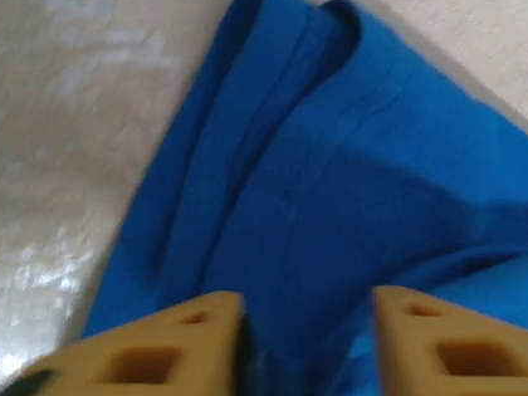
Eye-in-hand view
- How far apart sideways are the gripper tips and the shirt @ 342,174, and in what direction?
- Close to 0.010 meters to the right.
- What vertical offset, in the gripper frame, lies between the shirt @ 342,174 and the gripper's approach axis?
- Estimate: 0.005 meters up.
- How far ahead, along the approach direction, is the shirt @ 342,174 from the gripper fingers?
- I'd say 0.043 meters.
